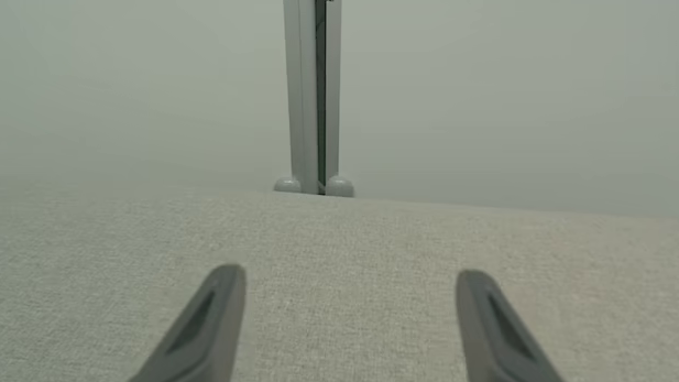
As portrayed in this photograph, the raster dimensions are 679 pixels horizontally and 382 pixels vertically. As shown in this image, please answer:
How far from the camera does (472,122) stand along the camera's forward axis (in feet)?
2.277

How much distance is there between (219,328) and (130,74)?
27.83 inches

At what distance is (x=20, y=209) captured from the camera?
0.412 m

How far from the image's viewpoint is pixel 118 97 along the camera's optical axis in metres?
0.741

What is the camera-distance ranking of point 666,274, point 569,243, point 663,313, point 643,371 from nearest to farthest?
point 643,371, point 663,313, point 666,274, point 569,243

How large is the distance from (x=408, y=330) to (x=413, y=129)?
1.525 ft

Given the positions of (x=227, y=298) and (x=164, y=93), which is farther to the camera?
(x=164, y=93)

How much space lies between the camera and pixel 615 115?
659mm

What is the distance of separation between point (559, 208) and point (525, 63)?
20.1 centimetres

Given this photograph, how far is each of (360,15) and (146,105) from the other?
30.4 cm

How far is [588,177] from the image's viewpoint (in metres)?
0.694

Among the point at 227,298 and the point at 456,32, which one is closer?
the point at 227,298

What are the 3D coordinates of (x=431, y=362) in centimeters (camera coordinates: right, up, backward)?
(4.5, -8.3, -25.5)

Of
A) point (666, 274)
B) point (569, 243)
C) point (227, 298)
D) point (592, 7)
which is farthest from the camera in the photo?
point (592, 7)

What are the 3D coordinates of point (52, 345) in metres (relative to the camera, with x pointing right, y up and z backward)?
(-0.143, -0.076, -0.264)

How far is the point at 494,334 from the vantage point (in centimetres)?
8.7

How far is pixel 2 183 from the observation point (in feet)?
1.559

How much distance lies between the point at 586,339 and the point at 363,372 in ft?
0.399

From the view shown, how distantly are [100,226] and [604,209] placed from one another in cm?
61.1

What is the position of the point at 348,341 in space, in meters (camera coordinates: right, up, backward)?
(0.004, -0.076, -0.267)

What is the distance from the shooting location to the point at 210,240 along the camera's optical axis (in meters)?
0.362

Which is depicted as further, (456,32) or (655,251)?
(456,32)

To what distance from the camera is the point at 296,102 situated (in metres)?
0.711
